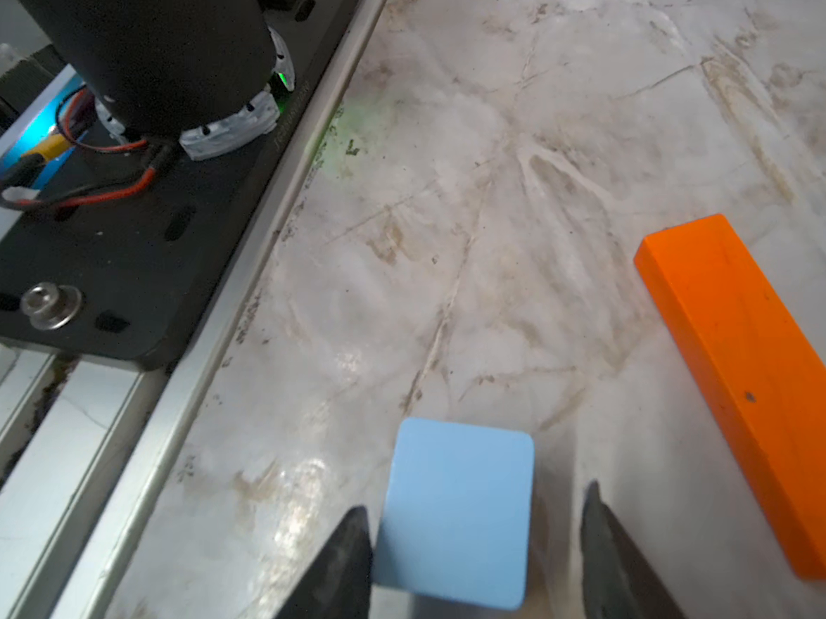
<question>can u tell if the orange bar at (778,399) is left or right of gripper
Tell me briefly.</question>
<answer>Compared with the jaws, the orange bar at (778,399) is off to the right.</answer>
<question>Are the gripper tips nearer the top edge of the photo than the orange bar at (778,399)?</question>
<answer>No.</answer>
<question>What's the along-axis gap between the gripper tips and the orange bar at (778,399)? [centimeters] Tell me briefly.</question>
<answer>The axial distance from the jaws to the orange bar at (778,399) is 3.2 centimeters.</answer>
